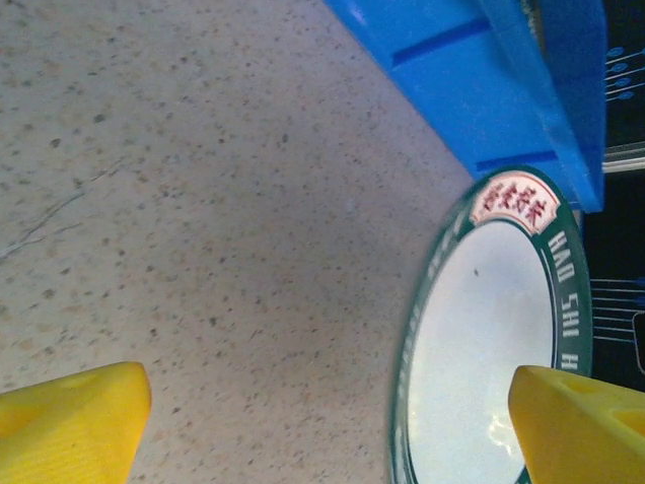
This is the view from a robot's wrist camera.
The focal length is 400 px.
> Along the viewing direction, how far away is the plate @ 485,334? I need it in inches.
6.9 inches
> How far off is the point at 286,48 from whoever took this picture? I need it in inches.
8.7 inches
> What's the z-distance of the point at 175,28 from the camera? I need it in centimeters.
17.0 centimeters
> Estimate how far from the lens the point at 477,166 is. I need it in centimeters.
37.1 centimeters
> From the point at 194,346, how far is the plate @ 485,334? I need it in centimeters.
12.9 centimeters
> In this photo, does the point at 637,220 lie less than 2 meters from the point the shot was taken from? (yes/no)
Yes
